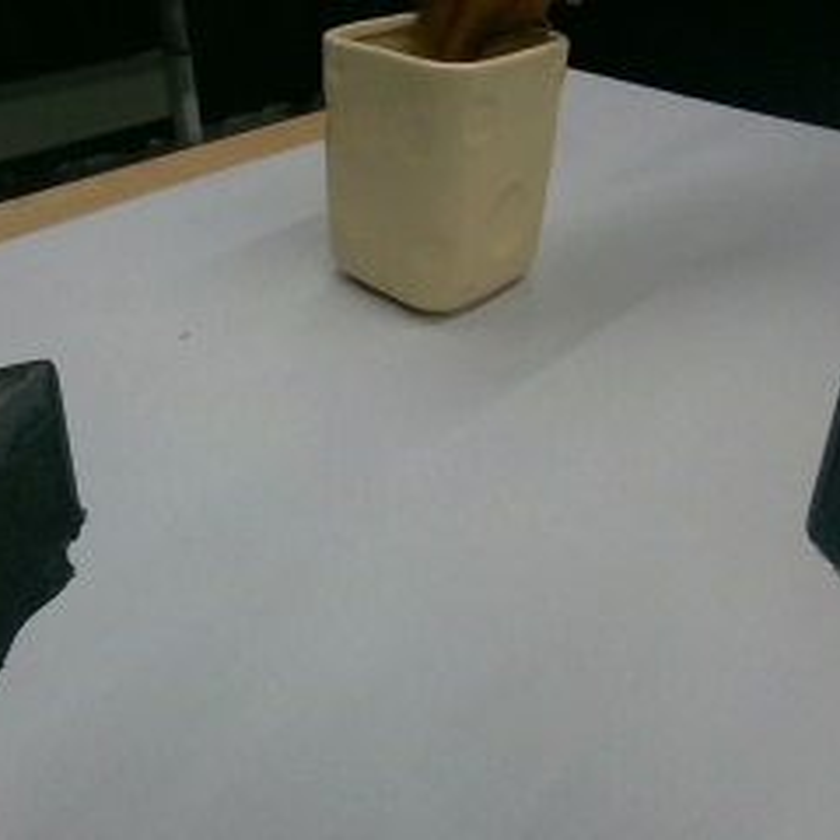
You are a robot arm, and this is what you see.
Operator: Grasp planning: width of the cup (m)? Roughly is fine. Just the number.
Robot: 0.10
